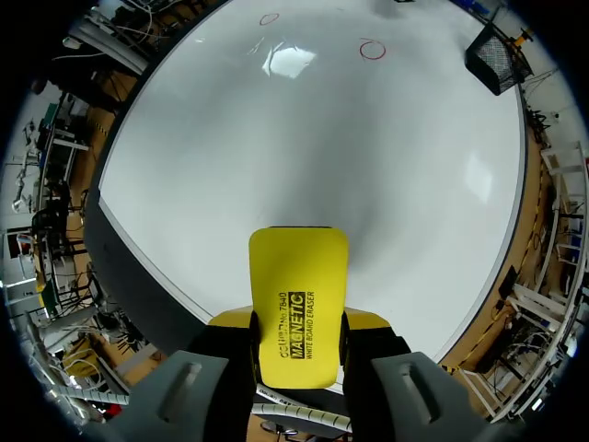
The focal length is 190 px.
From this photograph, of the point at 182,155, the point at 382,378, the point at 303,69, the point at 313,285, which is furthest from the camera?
the point at 182,155

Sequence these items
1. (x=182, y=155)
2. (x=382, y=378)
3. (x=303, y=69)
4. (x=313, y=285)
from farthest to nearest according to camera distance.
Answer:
1. (x=182, y=155)
2. (x=303, y=69)
3. (x=313, y=285)
4. (x=382, y=378)

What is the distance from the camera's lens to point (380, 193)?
0.154 m

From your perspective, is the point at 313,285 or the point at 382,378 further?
the point at 313,285

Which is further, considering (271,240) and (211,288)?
(211,288)

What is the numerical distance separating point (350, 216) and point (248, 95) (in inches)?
6.22

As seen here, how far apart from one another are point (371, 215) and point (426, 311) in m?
0.119

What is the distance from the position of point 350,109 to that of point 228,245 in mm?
170

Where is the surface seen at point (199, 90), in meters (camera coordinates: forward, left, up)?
(0.170, 0.121, 0.163)

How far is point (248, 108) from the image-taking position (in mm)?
163

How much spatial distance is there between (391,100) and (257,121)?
13.4cm

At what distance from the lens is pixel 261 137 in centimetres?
16.3

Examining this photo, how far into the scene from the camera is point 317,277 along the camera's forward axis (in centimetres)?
8.4

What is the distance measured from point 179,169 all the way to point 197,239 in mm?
80

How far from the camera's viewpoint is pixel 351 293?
0.161 meters

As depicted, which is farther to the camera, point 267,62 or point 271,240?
point 267,62

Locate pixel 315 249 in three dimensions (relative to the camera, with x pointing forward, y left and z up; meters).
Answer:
(0.084, -0.007, -0.010)

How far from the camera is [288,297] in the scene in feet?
0.277

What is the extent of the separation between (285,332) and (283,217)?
3.91 inches

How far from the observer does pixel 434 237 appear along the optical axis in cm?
14.9

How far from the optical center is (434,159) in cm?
14.4

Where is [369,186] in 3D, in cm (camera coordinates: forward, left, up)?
(15.4, -5.9, 3.3)

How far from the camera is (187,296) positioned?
7.21 inches
